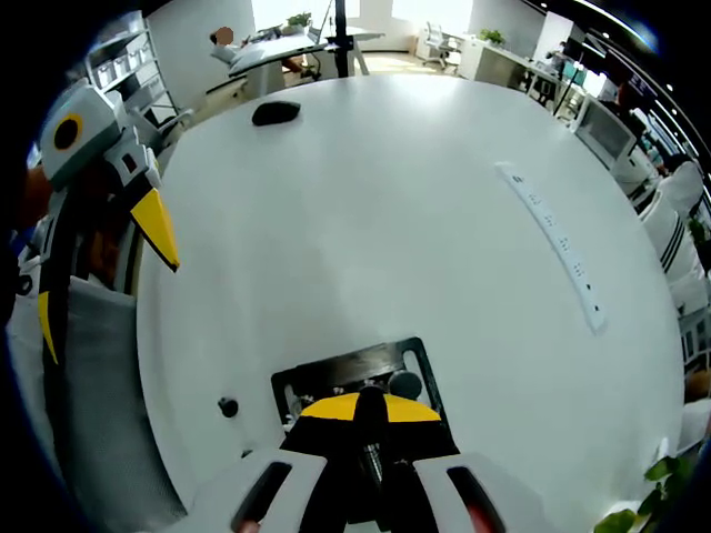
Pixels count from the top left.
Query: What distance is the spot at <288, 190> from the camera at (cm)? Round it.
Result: Around 27 centimeters
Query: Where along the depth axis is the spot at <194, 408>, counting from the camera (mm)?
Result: Around 172 millimeters
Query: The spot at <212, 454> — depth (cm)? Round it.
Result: Around 15 centimeters
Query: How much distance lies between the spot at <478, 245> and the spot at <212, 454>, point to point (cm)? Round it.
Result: Around 37 centimeters
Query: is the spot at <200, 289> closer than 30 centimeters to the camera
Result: Yes
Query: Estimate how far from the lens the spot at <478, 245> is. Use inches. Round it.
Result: Around 10 inches
